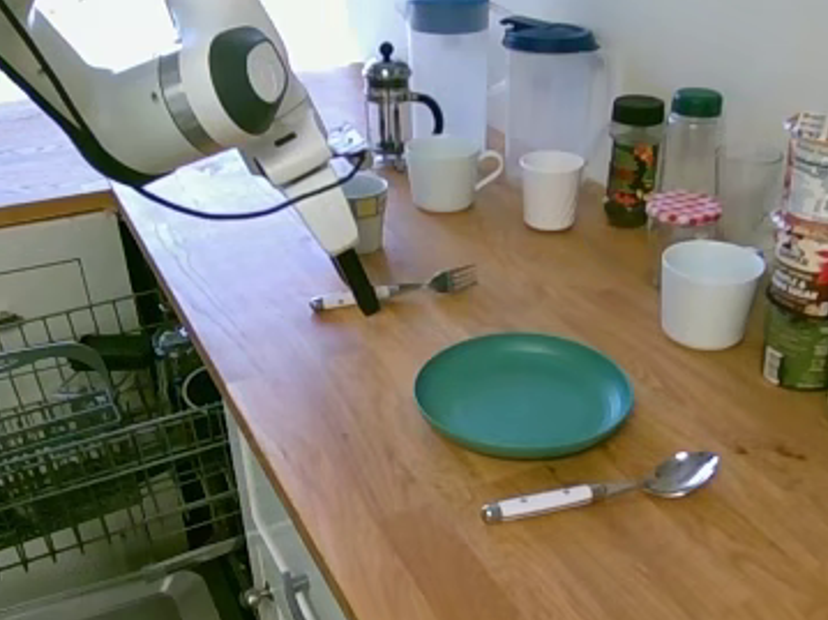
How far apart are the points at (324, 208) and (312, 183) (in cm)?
2.5
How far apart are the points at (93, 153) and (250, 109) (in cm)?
14.3
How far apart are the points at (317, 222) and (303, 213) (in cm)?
1.5
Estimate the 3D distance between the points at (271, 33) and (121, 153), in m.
0.175
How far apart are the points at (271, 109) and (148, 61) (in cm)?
10.5
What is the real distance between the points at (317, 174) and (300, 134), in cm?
4.1
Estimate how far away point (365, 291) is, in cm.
92.8
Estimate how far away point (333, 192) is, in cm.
82.4
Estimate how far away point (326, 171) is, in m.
0.823
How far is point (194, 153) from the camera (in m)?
0.761
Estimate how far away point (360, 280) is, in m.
0.917
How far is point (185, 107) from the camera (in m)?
0.725
